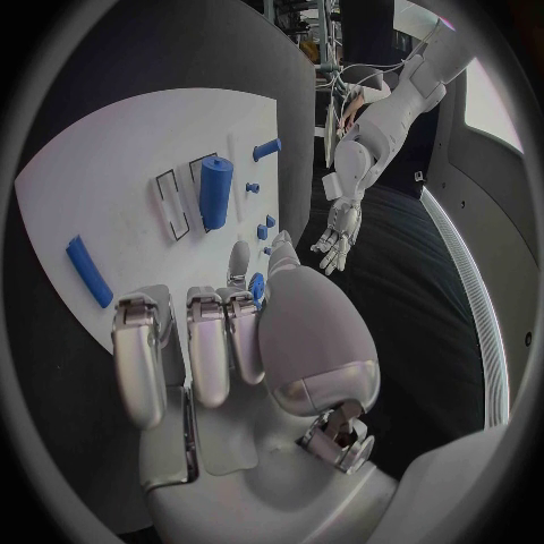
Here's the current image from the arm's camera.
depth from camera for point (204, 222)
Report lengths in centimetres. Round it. 16
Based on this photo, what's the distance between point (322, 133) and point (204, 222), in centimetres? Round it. 169
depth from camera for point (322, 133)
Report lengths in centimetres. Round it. 127
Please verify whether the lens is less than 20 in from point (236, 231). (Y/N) Y
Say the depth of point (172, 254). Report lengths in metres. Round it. 0.15
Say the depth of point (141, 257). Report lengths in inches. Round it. 5
